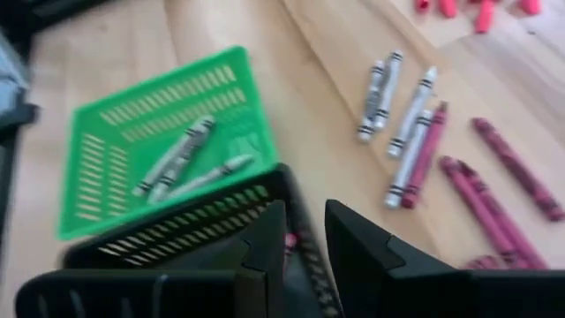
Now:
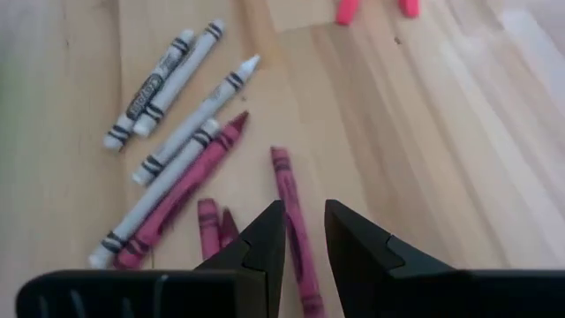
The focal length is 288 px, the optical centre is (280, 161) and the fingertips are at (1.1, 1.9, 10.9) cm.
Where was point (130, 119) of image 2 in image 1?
[369, 121]
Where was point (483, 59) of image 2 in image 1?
out of view
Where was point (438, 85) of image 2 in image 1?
out of view
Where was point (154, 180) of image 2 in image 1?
[405, 151]
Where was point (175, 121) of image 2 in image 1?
[397, 115]
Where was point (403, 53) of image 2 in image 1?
[539, 40]
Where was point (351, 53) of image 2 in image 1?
[499, 49]
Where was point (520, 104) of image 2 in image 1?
out of view
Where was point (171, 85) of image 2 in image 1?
[387, 95]
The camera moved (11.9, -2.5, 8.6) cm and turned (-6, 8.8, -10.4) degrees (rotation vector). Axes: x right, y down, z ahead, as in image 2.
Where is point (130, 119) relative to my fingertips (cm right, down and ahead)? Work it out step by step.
Match in image 1: (369, 121)
Lens distortion: small
Without the rotation = (369, 121) rotated by (6, -8.8, 10.4) degrees = (332, 104)
Shift in x = 332 − 130 = 202 px
Pixels from centre = 332 − 280 = 52 px
Depth = (focal length × move right − pixels from centre × move ahead) / shift = (288 × 11.9 − 52 × 8.6) / 202 = (3427.2 − 447.2) / 202 = 2980 / 202 = 14.8 cm
Right of the camera = (x − centre x) × depth / focal length = (130 − 280) × 14.8 / 288 = -7.7 cm
Down from the camera = (y − centre y) × depth / focal length = (119 − 161) × 14.8 / 288 = -2.2 cm
Offset = (right, down, depth) − fingertips = (-7.7, -2.2, 14.8) − (1.1, 1.9, 10.9) = (-8.8, -4.1, 3.9) cm
Between the fingers? no
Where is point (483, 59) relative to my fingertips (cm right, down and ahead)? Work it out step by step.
Match in image 1: out of view, so can't triangulate
Depth by eye ≈ 16.6 cm
Right of the camera = (x − centre x) × depth / focal length = (483 − 280) × 16.6 / 288 = 11.7 cm
Down from the camera = (y − centre y) × depth / focal length = (59 − 161) × 16.6 / 288 = -5.9 cm
Offset = (right, down, depth) − fingertips = (11.7, -5.9, 16.6) − (1.1, 1.9, 10.9) = (10.6, -7.8, 5.7) cm
Between the fingers? no
